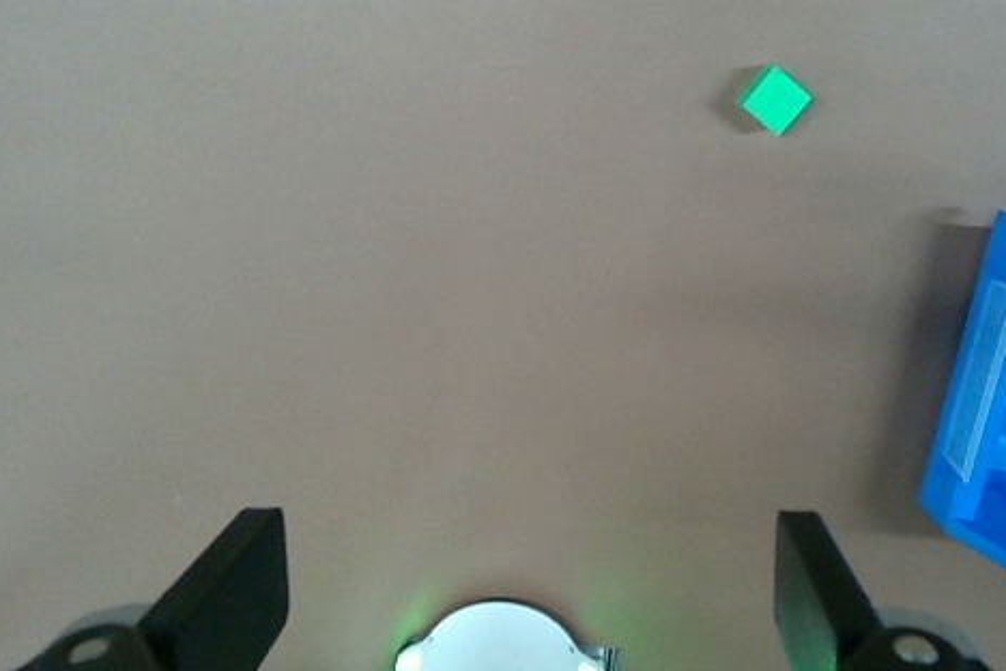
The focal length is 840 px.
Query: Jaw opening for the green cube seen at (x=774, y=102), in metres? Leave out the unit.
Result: 0.04
